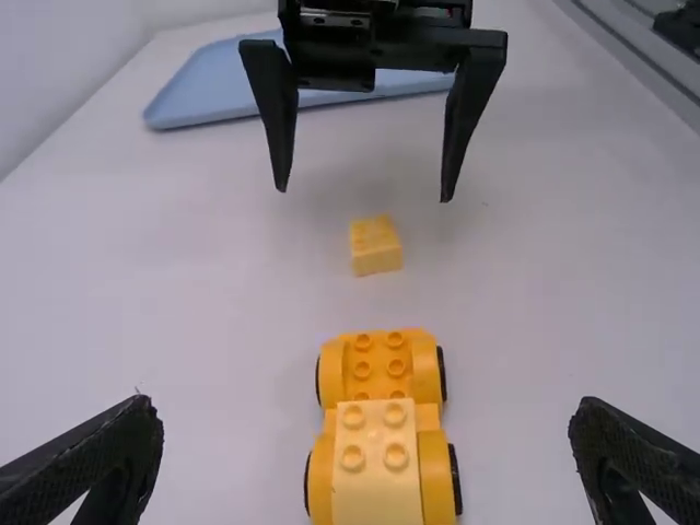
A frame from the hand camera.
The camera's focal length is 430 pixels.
- distance camera point (x=304, y=312)
Report lengths in cm. A rough figure will do. Answer in a sentence.
- The distance between the camera and point (x=304, y=312) comes out to 26 cm.
- distance camera point (x=155, y=346)
Report lengths in cm. A rough figure will do. Answer in a sentence.
- Looking through the camera, point (x=155, y=346) is about 26 cm away.
- How far does the camera sit from point (x=513, y=57) (cm)? A rough figure will do. Answer in a sentence.
- The camera depth at point (x=513, y=57) is 48 cm.
- Please report the distance between the lens and point (x=4, y=238). Report lengths in cm. A rough figure will do. Answer in a sentence.
- The distance between the lens and point (x=4, y=238) is 38 cm.
